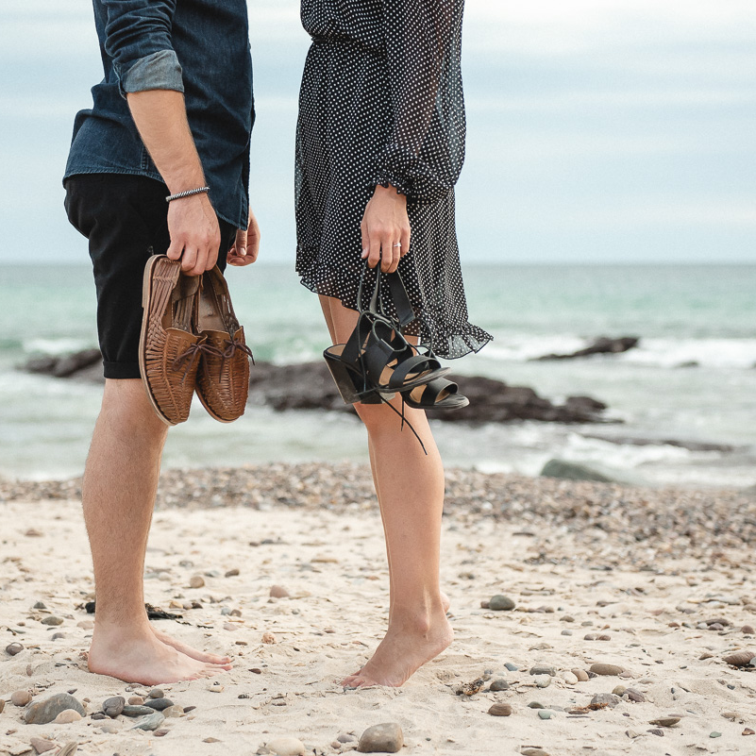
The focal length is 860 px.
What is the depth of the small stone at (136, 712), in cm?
209.0
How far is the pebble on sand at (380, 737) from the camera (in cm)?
186.2
